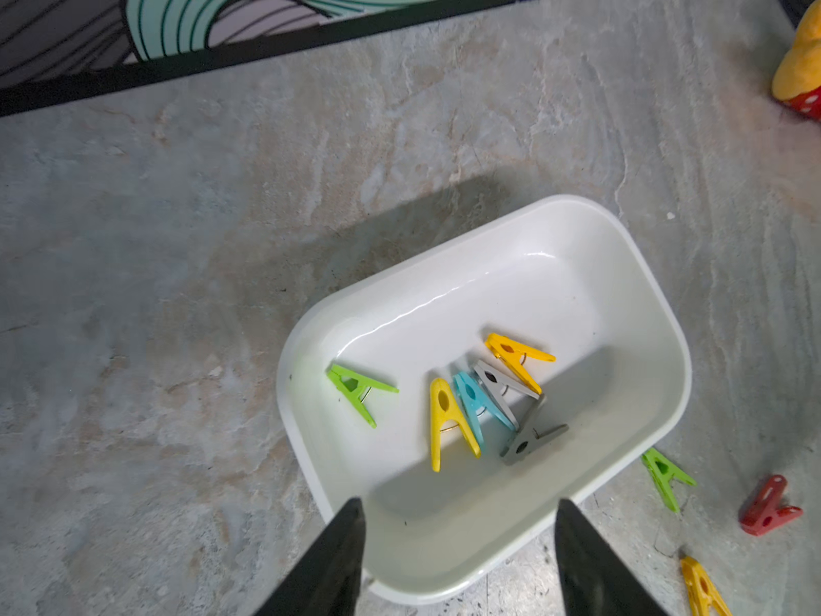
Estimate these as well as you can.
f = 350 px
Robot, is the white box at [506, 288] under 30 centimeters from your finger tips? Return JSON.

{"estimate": true}

